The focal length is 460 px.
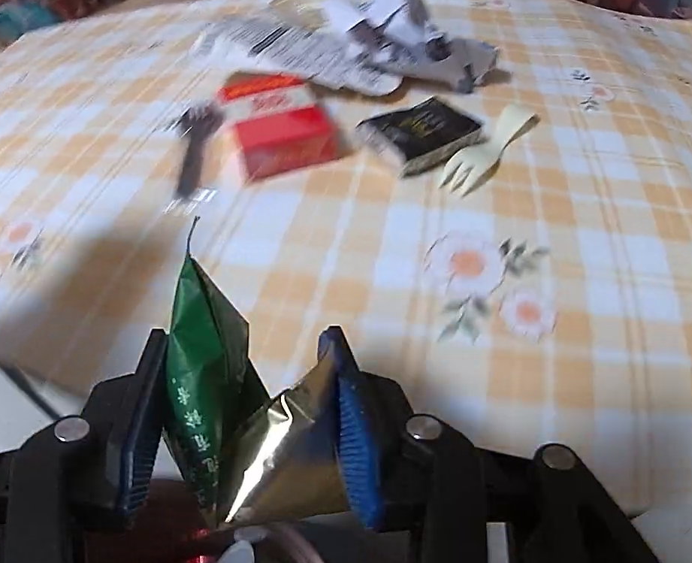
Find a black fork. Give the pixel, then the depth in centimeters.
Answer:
(194, 146), 29.1 centimeters

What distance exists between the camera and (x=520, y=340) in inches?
7.38

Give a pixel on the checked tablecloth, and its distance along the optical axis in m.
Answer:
[584, 273], 0.207 m

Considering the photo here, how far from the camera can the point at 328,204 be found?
247 mm

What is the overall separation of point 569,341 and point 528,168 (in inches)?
4.69

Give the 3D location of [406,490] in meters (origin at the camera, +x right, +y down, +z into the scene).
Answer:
(0.012, 0.036, 0.073)

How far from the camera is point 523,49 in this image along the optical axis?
37.4 centimetres

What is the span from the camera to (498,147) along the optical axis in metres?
0.27

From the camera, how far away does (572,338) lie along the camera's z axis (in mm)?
186

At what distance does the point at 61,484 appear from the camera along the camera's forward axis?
0.191 feet

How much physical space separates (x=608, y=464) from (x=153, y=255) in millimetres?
235

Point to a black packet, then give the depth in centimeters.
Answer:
[423,131], 25.7 centimeters

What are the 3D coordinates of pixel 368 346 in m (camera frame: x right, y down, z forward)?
(0.010, 0.027, 0.190)

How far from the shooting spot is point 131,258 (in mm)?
226

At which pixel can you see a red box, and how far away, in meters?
(284,127), 0.255 meters

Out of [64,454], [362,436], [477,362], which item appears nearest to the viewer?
[64,454]

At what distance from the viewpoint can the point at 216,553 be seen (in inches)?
16.44

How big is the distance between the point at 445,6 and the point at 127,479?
0.54 metres

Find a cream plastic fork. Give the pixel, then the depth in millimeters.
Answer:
(487, 153), 264 millimeters

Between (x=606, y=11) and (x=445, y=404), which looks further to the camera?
(x=606, y=11)

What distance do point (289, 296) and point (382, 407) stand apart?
12.0cm

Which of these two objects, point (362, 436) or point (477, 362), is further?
point (477, 362)

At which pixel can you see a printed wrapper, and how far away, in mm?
(284, 48), 328 mm
